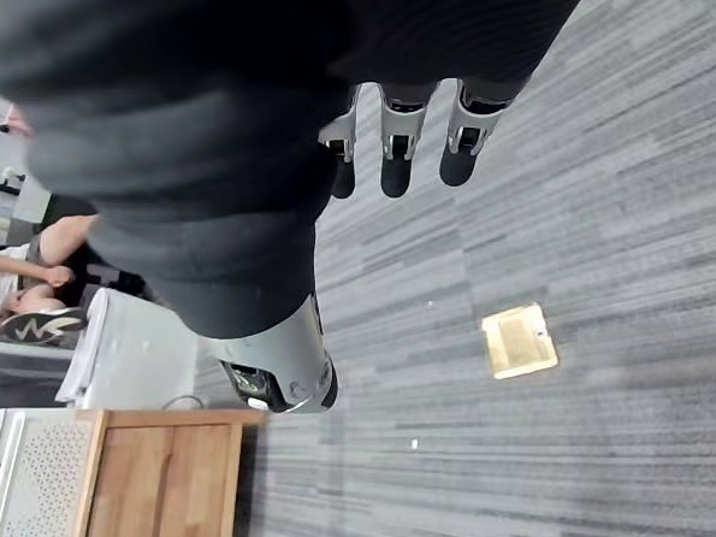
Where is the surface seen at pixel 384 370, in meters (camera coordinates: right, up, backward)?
(0.062, -0.243, -0.862)

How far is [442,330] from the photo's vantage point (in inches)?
30.89

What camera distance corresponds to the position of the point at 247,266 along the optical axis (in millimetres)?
70

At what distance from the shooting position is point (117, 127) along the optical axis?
0.048m

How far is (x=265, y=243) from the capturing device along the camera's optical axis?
66 mm

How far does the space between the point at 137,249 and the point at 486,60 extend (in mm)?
75

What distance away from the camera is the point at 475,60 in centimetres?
7.1

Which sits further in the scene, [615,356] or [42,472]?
[42,472]

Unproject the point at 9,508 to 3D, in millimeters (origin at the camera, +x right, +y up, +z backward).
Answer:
(-694, -478, -687)

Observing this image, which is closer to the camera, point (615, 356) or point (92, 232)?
point (92, 232)

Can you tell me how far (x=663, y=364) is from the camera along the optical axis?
0.510 metres

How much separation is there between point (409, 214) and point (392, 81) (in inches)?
34.48

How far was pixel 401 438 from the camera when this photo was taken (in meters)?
0.785

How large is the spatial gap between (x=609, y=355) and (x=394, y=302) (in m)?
0.454

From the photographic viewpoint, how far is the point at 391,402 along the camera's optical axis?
82.4cm

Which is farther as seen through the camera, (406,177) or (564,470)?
(564,470)

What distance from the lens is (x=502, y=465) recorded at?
0.626 m

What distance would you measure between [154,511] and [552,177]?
1.138 metres

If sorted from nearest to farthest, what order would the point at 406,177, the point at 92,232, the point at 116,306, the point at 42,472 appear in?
the point at 92,232 → the point at 406,177 → the point at 42,472 → the point at 116,306

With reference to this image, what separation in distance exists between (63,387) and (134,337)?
365mm

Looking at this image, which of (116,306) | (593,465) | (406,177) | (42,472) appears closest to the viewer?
(406,177)

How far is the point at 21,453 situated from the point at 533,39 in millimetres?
1079

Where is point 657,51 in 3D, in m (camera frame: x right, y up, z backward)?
(0.519, 0.377, -0.630)
